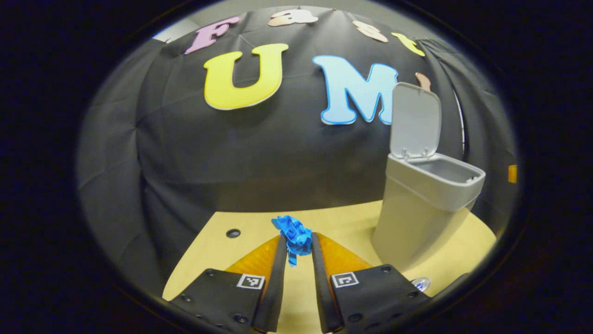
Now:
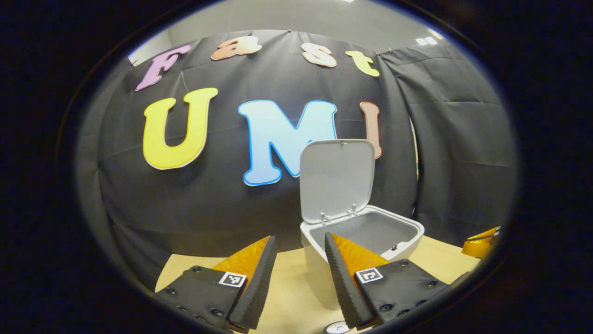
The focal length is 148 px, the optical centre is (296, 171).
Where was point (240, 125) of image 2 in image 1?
[314, 73]
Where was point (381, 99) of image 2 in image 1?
[430, 74]
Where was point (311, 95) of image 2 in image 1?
[374, 59]
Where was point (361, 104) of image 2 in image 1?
[416, 74]
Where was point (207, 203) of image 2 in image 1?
[276, 145]
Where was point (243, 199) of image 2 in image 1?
[318, 139]
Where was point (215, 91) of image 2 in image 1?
[285, 46]
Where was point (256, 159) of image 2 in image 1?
[334, 100]
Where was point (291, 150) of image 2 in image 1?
[364, 98]
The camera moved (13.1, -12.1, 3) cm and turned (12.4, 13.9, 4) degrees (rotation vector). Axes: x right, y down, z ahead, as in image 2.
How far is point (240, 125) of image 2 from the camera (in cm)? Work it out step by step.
Same point in image 1: (314, 73)
Lens distortion: too large to triangulate
Estimated depth: about 47.4 cm
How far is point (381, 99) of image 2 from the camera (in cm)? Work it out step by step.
Same point in image 1: (430, 74)
Lens distortion: too large to triangulate
Estimated depth: about 69.6 cm
